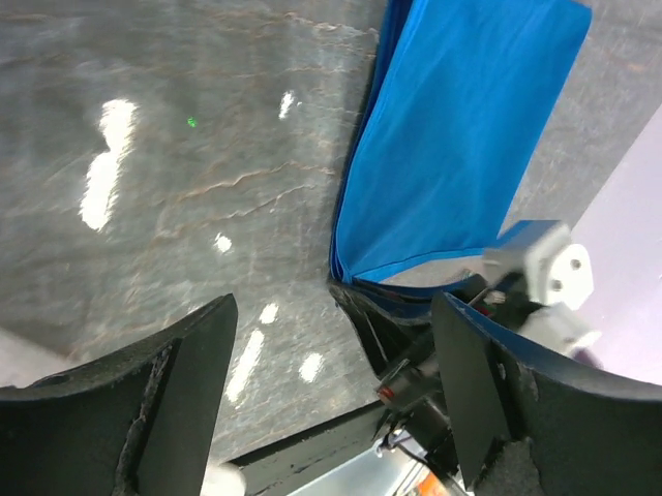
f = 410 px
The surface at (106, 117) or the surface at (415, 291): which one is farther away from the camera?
The surface at (415, 291) is the farther one.

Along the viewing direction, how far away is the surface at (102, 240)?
Maybe 188 mm.

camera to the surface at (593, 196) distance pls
Estimated at 759 mm.

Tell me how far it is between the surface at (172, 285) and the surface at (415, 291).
About 154 mm, straight-line.

